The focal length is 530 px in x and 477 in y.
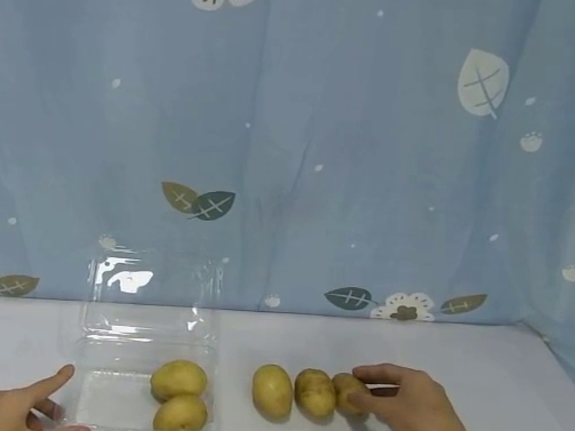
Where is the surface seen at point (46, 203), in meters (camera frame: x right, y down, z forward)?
(-0.284, -0.017, 0.590)

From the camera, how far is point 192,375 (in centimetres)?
58.8

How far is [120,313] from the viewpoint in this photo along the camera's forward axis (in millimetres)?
694

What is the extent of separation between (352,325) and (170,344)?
0.27 m

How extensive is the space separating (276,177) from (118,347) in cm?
30.6

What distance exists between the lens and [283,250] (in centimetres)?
69.9

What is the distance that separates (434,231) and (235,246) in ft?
0.84

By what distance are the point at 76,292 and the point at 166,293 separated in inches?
4.82

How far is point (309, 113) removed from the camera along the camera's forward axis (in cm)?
59.3

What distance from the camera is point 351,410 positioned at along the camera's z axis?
615 millimetres

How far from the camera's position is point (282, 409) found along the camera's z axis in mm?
610

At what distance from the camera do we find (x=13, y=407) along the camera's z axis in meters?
0.43

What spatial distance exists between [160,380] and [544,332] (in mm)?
569

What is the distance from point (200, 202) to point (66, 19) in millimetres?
263

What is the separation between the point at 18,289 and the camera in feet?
2.18

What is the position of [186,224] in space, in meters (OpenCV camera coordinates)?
(-0.124, 0.013, 0.647)

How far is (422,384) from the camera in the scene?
0.58 meters

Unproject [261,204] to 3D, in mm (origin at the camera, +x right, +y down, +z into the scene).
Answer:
(-32, -15, 648)
